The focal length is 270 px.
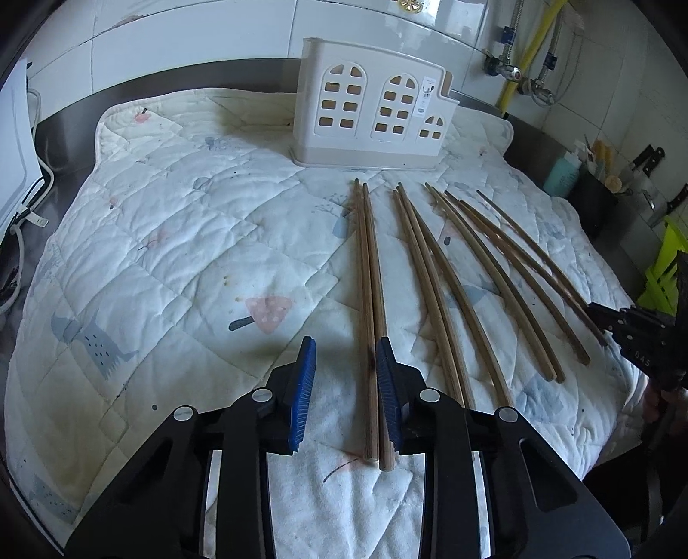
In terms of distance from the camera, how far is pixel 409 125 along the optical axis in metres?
0.26

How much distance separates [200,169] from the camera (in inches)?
9.32

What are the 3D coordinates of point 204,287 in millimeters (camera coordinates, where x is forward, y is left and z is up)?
(145, 87, -6)

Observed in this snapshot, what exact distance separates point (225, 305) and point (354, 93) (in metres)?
0.23

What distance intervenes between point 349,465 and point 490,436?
2.76 inches

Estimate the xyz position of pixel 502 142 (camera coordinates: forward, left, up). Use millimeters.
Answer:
(467, -351, 307)

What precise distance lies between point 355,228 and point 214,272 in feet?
0.36

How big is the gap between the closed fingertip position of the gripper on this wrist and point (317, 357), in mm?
16

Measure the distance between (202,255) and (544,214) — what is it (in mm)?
454

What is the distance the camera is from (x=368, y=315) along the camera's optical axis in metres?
0.15

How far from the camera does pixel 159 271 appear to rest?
0.15m

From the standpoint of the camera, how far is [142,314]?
12.3 centimetres

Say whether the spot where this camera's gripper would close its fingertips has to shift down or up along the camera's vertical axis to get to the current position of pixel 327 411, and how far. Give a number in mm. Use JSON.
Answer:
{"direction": "down", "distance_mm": 29}

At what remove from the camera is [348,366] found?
0.435 feet

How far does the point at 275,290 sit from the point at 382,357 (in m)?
0.08

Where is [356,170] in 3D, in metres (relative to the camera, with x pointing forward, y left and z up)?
(0.279, -0.011, 0.120)

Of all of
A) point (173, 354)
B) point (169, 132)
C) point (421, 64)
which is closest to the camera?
point (173, 354)

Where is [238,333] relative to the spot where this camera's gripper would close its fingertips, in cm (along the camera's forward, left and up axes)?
(0.1, 5.8, 0.5)

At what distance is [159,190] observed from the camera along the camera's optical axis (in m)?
0.20

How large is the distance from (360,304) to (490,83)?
1.842 ft

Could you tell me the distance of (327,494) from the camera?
8.7cm

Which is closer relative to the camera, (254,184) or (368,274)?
(368,274)

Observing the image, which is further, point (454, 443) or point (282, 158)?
point (282, 158)

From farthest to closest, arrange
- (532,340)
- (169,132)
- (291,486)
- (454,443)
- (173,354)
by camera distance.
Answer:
(169,132)
(532,340)
(173,354)
(291,486)
(454,443)

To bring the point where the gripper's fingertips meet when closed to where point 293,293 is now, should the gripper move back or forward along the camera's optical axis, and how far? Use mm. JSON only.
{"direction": "forward", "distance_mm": 26}

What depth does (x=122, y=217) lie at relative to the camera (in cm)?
17.1
